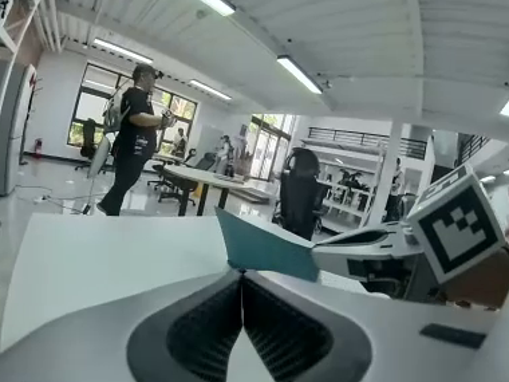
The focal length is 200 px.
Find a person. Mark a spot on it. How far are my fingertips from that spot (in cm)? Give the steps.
Where the fingertips would meet: at (252, 267), depth ≈ 11.0 cm
Person: at (131, 136), depth ≈ 163.8 cm
Forward = object depth - fingertip depth = 163.8 - 11.0 = 152.8 cm
Right of the fingertips ≈ -94.1 cm
Down from the fingertips ≈ -39.1 cm
Straight-line distance = √(forward² + right² + down²) = √(152.8² + (-94.1)² + (-39.1)²) = 183.7 cm
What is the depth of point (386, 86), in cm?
283.6
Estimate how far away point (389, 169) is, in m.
3.502
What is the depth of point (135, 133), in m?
1.642
